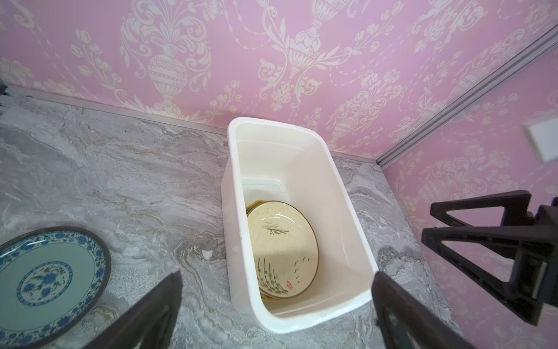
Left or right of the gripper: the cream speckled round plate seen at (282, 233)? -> right
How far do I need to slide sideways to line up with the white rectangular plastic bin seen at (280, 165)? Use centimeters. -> right: 1.4 cm
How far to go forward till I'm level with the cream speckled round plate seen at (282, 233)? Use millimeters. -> 268 mm
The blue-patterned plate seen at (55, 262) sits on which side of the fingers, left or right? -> left
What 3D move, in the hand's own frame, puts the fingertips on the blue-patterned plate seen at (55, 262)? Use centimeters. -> left: 33.7 cm, down: 16.4 cm, forward: 15.3 cm
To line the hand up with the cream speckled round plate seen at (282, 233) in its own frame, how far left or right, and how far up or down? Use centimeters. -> right: 1.6 cm, down: 22.1 cm
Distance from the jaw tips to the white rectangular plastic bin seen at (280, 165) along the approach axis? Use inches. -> 16.3 in
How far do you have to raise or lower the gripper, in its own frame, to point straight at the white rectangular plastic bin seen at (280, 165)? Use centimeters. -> down: 13.3 cm
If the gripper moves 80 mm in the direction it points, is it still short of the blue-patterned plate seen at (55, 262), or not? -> yes
